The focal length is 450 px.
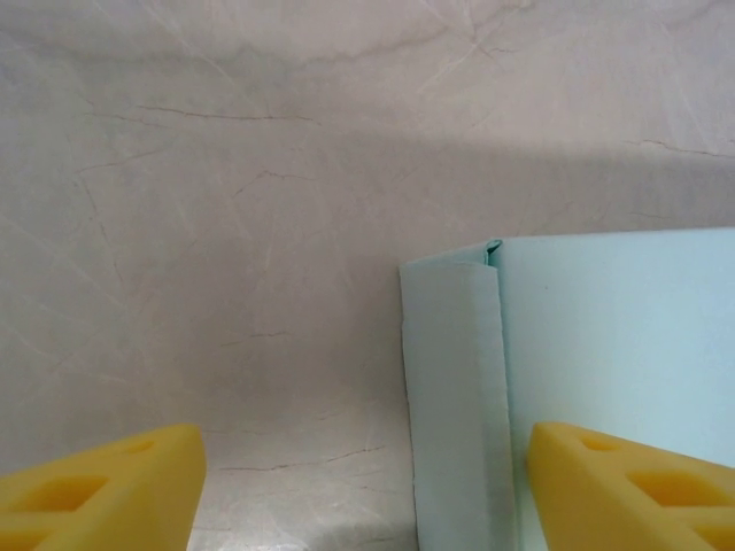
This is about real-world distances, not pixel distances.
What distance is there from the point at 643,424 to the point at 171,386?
11.1cm

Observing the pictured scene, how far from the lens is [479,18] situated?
13.8 cm

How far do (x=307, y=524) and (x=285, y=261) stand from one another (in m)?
0.070

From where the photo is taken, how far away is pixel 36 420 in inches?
3.91

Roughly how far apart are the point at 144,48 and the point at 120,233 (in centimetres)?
4.5

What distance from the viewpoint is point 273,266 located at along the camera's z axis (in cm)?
11.7

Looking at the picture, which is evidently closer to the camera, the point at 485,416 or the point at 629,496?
the point at 629,496

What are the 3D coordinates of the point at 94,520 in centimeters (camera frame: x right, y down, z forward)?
(-3.5, 3.2, 5.9)

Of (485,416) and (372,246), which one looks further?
(372,246)

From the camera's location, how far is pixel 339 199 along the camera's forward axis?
12.3 centimetres

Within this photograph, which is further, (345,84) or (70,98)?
(345,84)

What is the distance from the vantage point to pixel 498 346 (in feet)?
0.307

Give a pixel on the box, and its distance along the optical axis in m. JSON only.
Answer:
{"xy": [620, 333], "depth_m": 0.097}

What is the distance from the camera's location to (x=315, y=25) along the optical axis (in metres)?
0.121

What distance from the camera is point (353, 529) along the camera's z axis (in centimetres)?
12.3

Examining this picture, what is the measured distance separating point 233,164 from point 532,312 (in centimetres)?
7.9

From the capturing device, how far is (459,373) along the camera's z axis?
9.9 centimetres

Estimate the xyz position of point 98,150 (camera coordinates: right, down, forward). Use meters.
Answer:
(-0.061, -0.029, 0.104)
